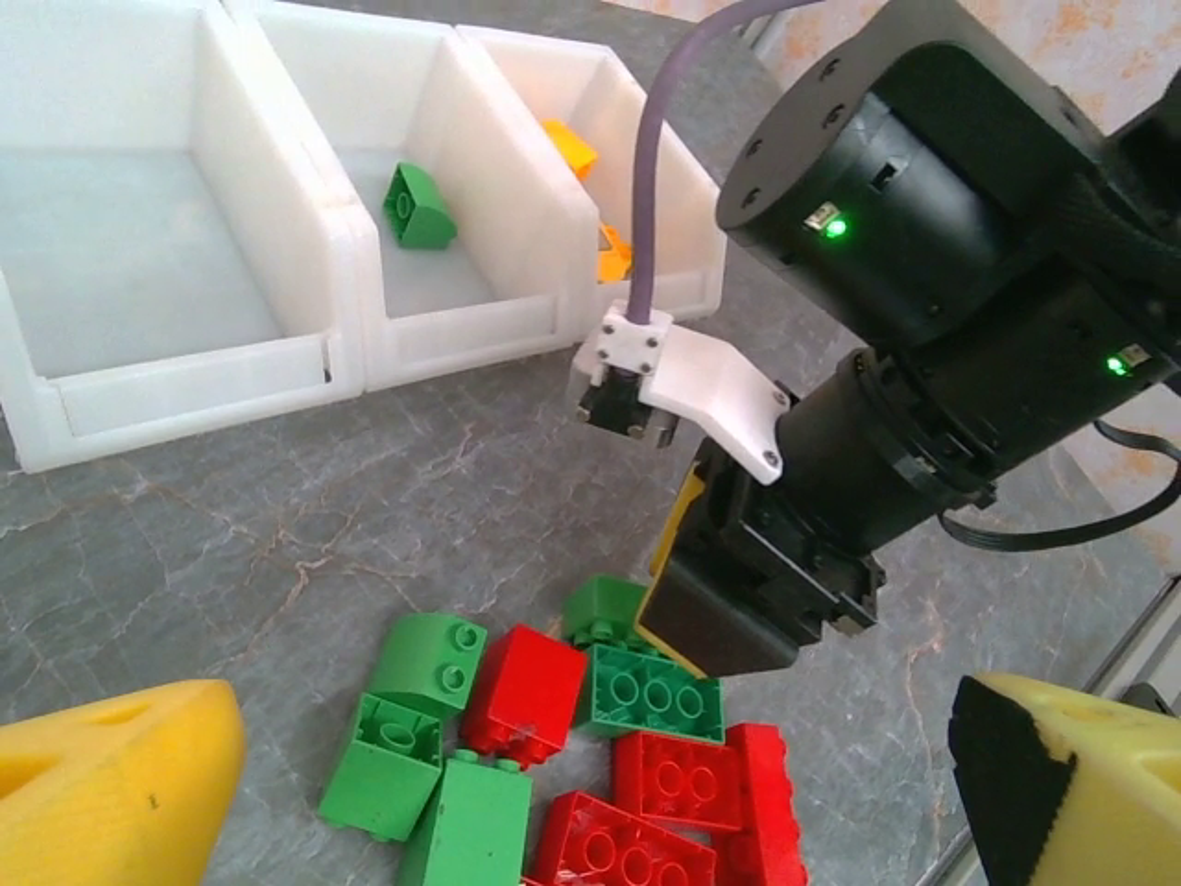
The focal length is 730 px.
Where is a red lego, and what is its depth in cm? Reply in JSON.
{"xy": [519, 718], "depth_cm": 26.0}
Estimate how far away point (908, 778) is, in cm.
36.9
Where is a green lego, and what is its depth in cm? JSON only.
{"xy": [382, 783], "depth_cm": 23.4}
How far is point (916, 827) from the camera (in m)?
0.355
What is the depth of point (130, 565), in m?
0.256
